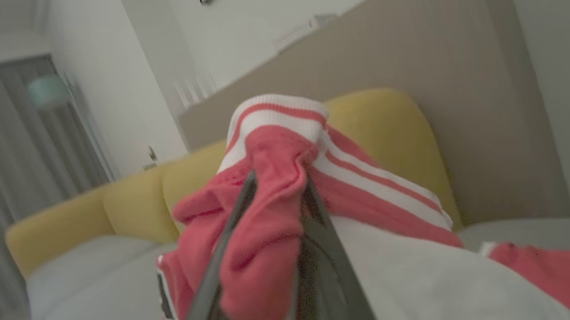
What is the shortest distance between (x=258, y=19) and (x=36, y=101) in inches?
88.03

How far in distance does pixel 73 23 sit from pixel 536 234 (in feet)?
9.367

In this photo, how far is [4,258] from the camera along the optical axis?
2660 mm

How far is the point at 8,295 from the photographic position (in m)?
2.635

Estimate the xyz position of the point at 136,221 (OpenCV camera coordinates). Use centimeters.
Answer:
(-84.1, 35.0, 184.2)

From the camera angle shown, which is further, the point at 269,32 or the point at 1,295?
the point at 1,295

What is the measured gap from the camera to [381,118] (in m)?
0.690

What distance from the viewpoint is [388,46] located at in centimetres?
84.5

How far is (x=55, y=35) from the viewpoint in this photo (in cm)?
270.6

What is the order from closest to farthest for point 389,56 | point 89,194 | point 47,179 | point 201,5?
1. point 389,56
2. point 201,5
3. point 89,194
4. point 47,179

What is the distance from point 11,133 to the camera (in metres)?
2.811

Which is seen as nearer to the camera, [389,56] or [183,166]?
[389,56]

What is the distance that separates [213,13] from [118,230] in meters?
1.614

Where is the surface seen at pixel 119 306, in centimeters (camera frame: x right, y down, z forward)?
(-46.0, 41.1, 89.7)

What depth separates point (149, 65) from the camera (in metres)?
1.744

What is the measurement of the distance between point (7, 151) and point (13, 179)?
25.5cm

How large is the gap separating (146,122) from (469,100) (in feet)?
6.061

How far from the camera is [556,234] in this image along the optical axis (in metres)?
0.515

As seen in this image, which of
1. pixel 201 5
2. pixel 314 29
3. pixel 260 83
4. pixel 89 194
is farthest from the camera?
pixel 89 194

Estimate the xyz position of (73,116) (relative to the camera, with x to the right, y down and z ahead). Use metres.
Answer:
(-2.102, -0.433, 3.167)

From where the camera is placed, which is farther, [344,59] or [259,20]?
[259,20]

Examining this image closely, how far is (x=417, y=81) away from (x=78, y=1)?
2.283m

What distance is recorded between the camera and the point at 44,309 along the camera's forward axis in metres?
1.223
